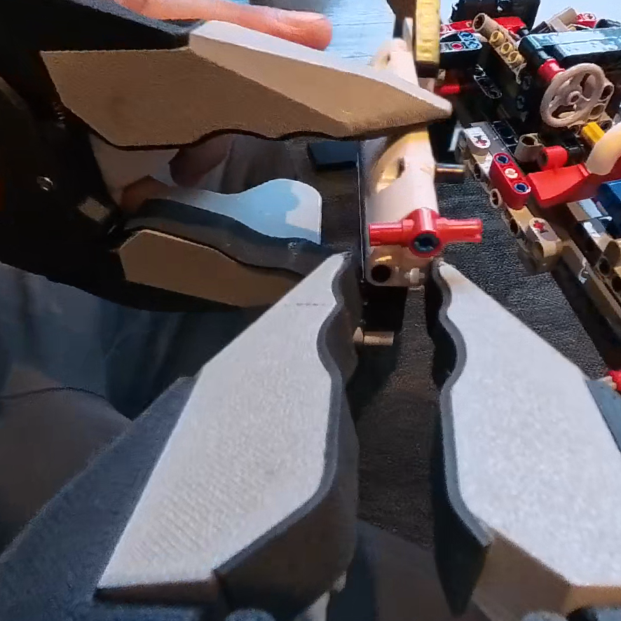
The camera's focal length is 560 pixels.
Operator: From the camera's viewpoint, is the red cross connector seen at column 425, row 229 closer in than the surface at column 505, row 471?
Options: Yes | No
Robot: No
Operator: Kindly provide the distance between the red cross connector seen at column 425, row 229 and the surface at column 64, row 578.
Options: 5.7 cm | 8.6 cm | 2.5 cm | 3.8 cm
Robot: 8.6 cm
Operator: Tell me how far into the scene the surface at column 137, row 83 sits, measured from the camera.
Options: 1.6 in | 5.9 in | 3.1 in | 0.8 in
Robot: 5.9 in
